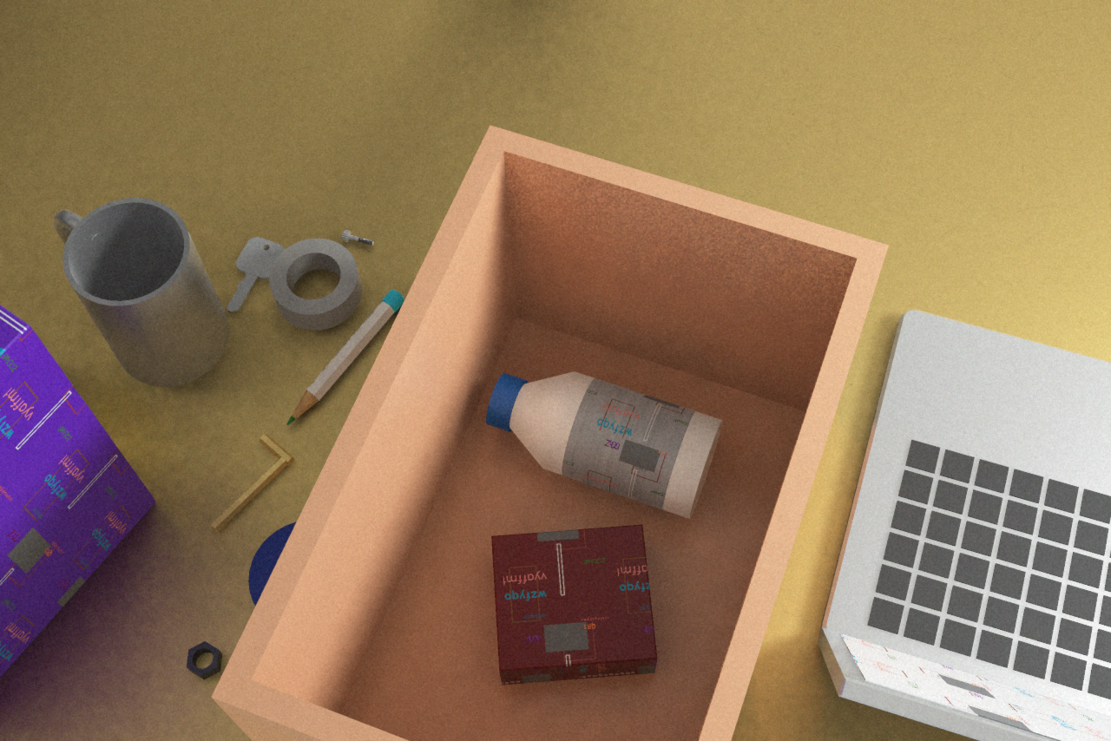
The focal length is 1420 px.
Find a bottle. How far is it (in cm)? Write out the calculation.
Position in the image: (610, 436)
Opposite edges: (490, 397), (708, 470)
Size in the image = √((708 - 490)² + (470 - 397)²) = 230 px
True size ≈ 12.4 cm
Distance = focal length · true size / size in the image = 1420 · 12.4 / 230 = 76.6 cm
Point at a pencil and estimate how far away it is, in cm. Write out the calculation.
Position in the image: (348, 352)
Opposite edges: (288, 425), (399, 293)
Size in the image = √((399 - 288)² + (425 - 293)²) = 172 px
True size ≈ 10.1 cm
Distance = focal length · true size / size in the image = 1420 · 10.1 / 172 = 83.4 cm
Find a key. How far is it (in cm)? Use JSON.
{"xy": [253, 267], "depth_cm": 85.5}
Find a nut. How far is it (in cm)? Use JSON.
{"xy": [200, 651], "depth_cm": 74.6}
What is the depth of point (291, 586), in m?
0.59
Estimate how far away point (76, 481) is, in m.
0.71
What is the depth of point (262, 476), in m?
0.79
